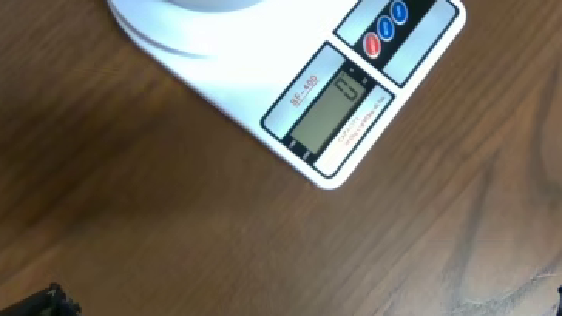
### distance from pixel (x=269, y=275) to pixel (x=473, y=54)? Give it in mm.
about 197 mm

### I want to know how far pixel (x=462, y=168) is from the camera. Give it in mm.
about 315 mm

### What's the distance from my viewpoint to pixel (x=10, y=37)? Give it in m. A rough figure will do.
about 0.34 m

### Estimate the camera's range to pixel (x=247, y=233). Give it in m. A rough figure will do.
about 0.31 m

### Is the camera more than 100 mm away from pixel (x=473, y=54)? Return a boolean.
true

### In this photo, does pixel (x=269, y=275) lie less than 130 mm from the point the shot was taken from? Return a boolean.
false

